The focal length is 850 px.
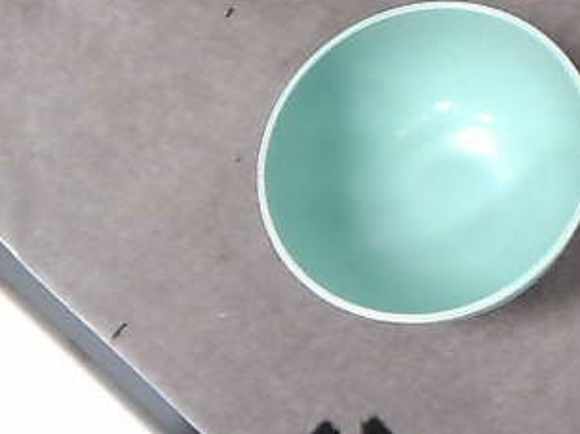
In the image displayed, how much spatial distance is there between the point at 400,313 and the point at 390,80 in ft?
0.33

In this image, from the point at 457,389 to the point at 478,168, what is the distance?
9.0 cm

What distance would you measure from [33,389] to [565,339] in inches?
9.00

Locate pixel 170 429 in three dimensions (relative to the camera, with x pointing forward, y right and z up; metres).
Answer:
(0.359, -0.050, -0.088)

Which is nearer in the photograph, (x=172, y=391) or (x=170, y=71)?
(x=172, y=391)

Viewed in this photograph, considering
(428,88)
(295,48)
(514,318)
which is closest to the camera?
(514,318)

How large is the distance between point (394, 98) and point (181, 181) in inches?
4.27

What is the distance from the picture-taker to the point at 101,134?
420 mm

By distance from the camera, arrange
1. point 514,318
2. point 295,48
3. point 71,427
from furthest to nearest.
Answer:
point 295,48
point 71,427
point 514,318

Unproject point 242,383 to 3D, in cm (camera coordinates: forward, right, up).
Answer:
(35.2, -1.9, -6.8)

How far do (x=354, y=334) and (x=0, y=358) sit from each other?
165 mm

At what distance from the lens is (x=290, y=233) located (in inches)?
12.47

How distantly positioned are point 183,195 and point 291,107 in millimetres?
84

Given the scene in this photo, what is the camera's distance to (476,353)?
1.060 ft

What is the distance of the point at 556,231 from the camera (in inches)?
11.48

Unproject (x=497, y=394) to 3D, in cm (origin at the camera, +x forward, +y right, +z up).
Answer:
(31.4, 7.7, -6.7)

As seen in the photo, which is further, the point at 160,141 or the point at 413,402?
the point at 160,141

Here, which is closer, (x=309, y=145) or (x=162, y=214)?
(x=309, y=145)

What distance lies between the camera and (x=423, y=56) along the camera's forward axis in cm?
33.3

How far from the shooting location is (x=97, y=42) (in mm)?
440

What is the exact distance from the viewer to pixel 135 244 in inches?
15.45

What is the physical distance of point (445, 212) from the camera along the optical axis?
0.34 m

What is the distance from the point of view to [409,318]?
0.925 feet
